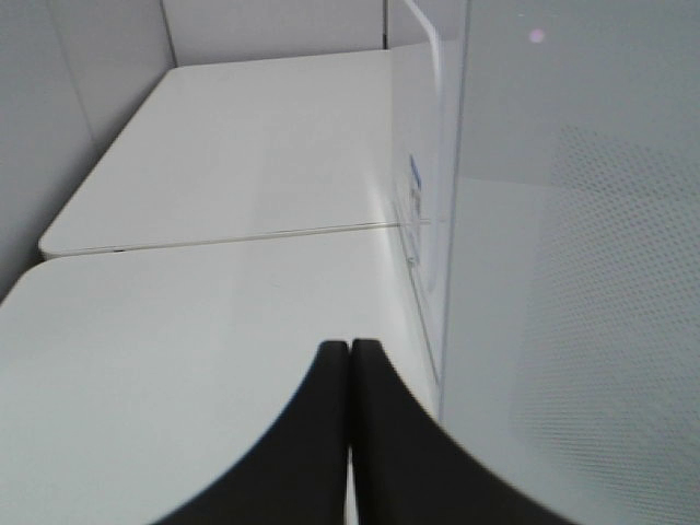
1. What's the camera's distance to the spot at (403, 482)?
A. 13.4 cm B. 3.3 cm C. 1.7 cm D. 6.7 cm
D
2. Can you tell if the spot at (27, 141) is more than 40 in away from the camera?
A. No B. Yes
A
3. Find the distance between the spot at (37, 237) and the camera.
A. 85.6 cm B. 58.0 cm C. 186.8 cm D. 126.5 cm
B
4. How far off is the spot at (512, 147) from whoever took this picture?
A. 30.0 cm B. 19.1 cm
B
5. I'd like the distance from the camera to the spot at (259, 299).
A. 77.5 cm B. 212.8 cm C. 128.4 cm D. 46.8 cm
D
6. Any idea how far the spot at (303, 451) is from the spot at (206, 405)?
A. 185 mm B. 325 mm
B
